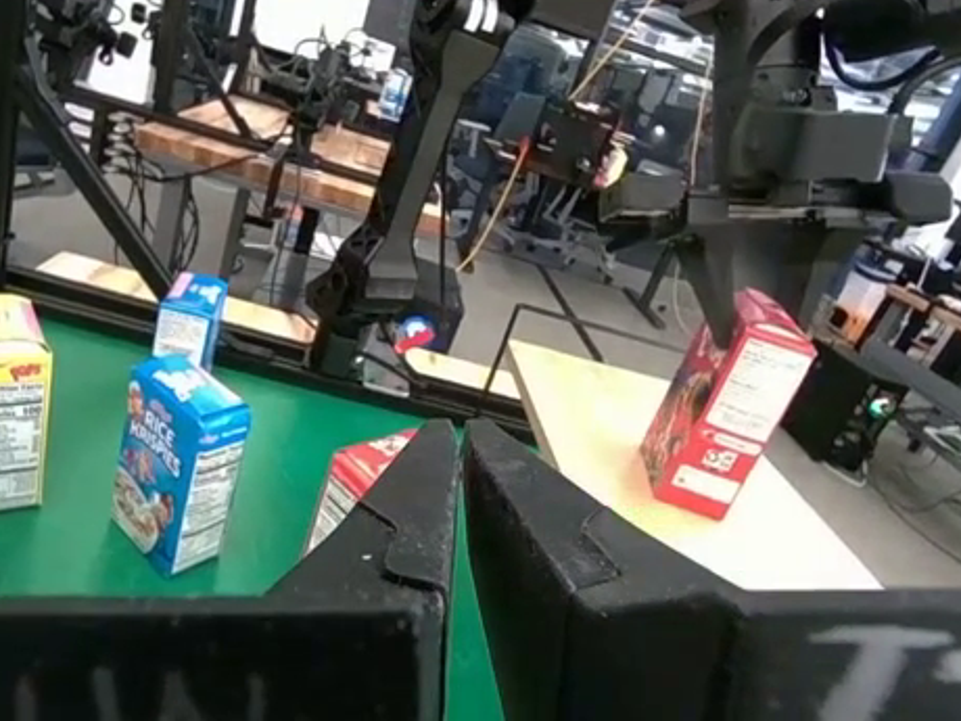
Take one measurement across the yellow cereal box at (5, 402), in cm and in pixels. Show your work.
Real size ≈ 13.8 cm
Edge pixels: (5, 295), (5, 508)
Size in pixels = 508 − 295 = 213 px
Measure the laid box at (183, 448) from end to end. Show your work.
Real size ≈ 13.5 cm
Edge pixels: (165, 573), (195, 367)
Size in pixels = √((195 − 165)² + (573 − 367)²) = 208 px
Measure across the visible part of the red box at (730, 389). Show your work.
Real size ≈ 13.3 cm
Edge pixels: (667, 501), (778, 307)
Size in pixels = √((778 − 667)² + (501 − 307)²) = 224 px
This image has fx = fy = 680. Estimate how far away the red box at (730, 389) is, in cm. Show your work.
Distance from the camera = focal length × real size ÷ size in pixels = 680 × 13.3 ÷ 224 = 40.4 cm
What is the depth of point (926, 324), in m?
3.325
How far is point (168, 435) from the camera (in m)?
0.413
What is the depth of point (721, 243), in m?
0.382
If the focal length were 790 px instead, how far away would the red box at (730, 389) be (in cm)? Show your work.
Distance from the camera = focal length × real size ÷ size in pixels = 790 × 13.3 ÷ 224 = 46.9 cm
